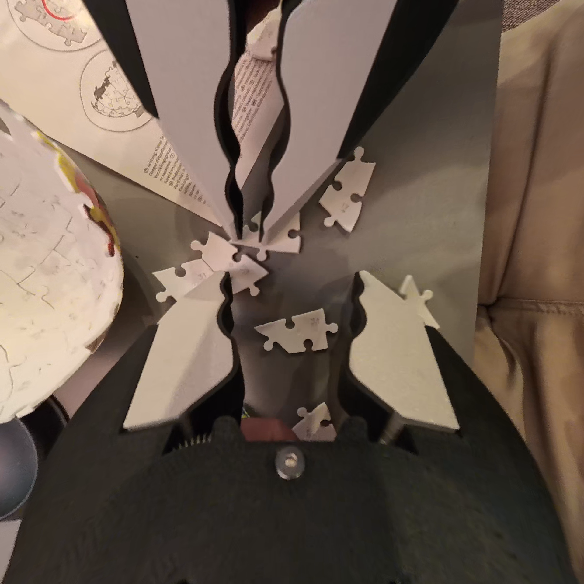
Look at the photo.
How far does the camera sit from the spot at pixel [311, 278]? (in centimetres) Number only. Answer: 14.5
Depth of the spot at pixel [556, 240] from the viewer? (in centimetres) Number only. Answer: 15.7
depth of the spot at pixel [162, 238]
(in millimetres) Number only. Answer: 146
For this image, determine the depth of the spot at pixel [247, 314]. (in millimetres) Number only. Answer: 147
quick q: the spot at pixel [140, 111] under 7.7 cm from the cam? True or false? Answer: False
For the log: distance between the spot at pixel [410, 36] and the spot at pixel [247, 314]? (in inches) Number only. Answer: 5.0
